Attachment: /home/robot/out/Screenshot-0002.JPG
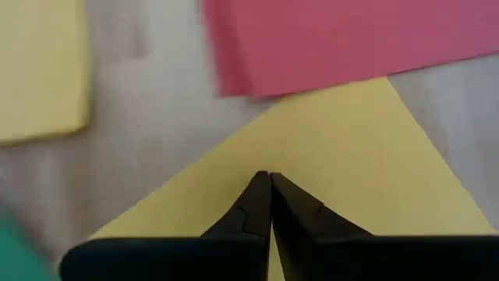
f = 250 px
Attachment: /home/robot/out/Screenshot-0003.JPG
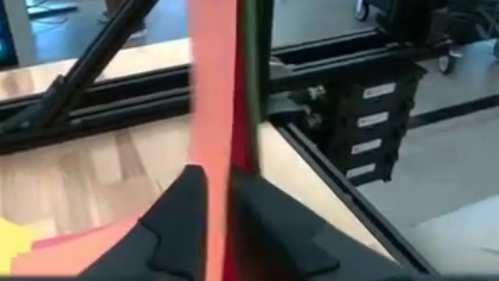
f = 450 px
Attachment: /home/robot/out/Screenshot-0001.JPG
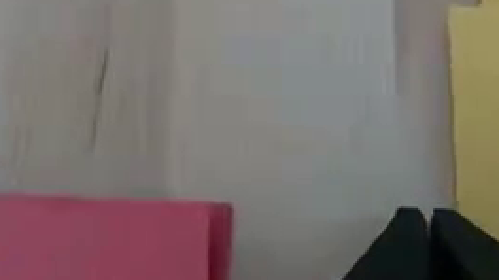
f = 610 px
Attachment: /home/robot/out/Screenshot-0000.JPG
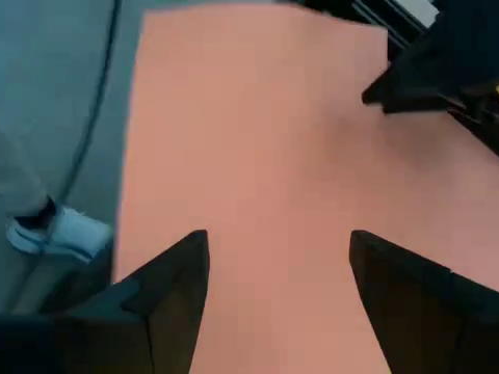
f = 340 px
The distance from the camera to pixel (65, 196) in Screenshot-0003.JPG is 0.376 metres.
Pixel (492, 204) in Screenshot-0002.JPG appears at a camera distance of 0.119 metres.
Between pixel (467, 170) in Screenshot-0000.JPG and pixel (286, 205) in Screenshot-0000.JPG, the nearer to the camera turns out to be pixel (286, 205) in Screenshot-0000.JPG.
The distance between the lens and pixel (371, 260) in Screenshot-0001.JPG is 0.081 metres.
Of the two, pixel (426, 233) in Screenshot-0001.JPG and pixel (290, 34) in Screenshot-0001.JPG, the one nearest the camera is pixel (426, 233) in Screenshot-0001.JPG.
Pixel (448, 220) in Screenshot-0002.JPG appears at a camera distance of 0.117 metres.
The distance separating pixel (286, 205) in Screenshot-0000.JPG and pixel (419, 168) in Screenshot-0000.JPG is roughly 0.153 metres.
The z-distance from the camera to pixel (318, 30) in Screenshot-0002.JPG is 0.107 metres.
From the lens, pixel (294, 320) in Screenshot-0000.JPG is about 0.192 metres away.
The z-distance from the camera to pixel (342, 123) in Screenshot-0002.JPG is 0.111 metres.
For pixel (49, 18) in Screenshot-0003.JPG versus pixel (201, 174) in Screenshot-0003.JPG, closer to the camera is pixel (201, 174) in Screenshot-0003.JPG.
